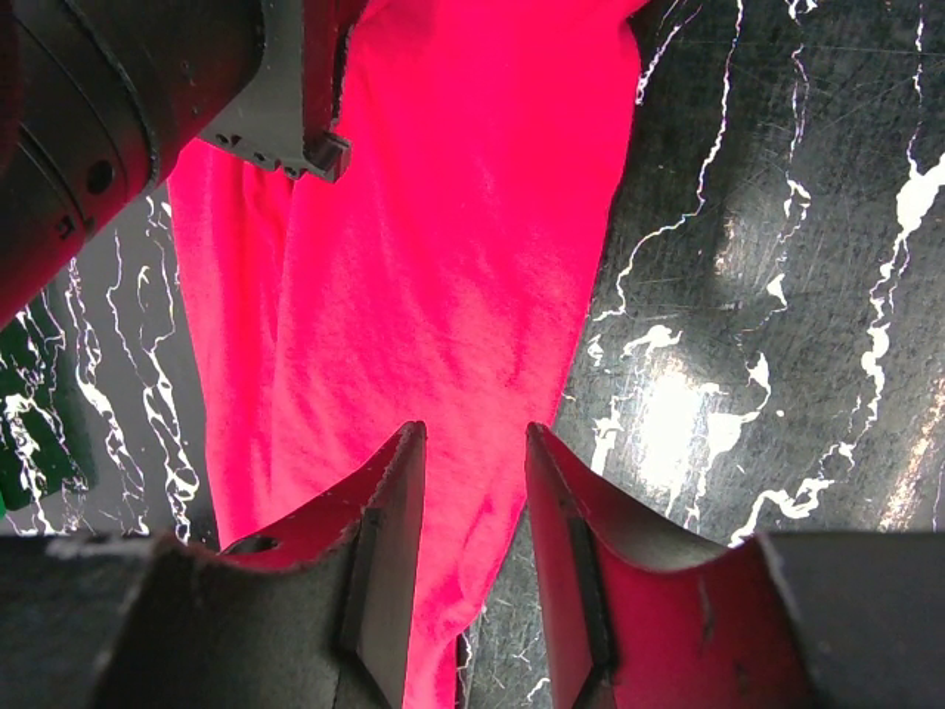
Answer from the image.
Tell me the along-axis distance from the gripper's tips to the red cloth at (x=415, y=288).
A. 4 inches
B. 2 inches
A
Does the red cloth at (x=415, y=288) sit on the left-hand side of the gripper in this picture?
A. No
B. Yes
B
